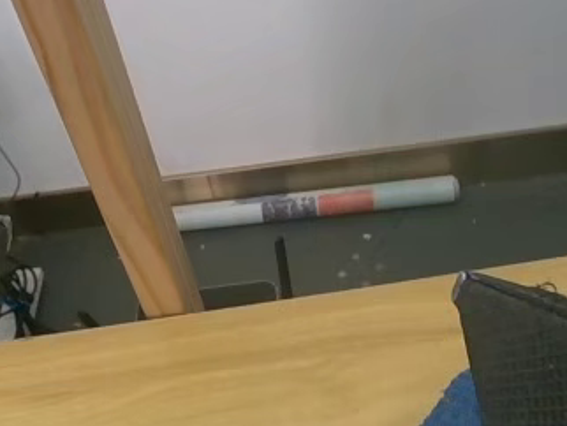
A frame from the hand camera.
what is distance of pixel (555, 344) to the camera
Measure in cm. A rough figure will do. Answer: 8 cm
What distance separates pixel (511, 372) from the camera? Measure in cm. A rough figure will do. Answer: 9 cm
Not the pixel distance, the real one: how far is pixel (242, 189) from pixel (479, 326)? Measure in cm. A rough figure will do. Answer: 117 cm
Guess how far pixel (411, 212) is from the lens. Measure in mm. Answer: 1268 mm
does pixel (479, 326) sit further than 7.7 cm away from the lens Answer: yes
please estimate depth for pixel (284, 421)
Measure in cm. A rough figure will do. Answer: 32 cm
